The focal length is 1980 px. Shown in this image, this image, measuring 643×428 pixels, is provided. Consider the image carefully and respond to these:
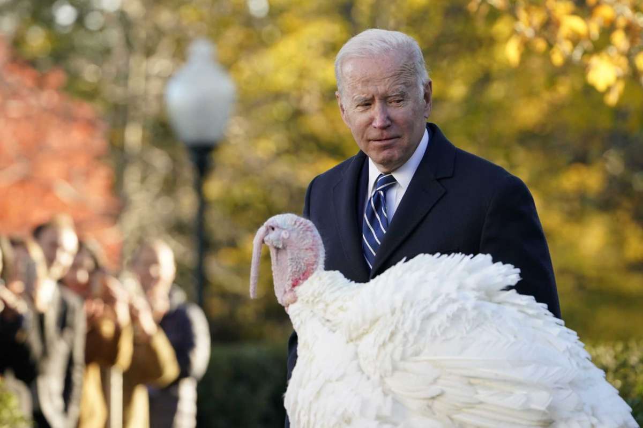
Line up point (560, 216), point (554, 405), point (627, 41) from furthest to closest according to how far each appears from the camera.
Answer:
1. point (560, 216)
2. point (627, 41)
3. point (554, 405)

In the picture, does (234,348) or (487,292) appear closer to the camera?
(487,292)

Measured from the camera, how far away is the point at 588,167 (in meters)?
30.0

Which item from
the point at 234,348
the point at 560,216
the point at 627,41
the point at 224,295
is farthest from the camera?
the point at 224,295

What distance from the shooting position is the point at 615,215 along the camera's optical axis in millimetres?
30641

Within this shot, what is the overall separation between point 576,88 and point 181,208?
17.0 metres

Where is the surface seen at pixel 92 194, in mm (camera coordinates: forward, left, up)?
(32625, 3763, 326)

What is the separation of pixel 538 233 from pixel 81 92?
31.0m

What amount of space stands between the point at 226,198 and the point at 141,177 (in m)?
2.07

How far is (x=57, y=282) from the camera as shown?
1349 centimetres

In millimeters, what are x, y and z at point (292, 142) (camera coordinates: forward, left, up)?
(34906, 514, 1265)

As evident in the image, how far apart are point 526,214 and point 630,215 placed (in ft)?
81.3

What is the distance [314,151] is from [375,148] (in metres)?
27.3

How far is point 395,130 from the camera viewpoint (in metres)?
6.56

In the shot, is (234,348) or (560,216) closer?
(234,348)

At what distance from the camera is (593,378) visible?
577 cm

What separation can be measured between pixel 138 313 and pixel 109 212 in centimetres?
1970

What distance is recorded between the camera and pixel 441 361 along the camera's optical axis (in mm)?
5664

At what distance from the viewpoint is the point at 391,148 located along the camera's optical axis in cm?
664

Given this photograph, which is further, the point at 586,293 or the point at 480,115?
the point at 586,293

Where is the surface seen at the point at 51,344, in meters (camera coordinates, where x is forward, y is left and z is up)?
(12.80, 1.75, -0.84)

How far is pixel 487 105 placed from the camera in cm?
2592

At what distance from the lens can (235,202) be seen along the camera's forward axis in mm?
36437
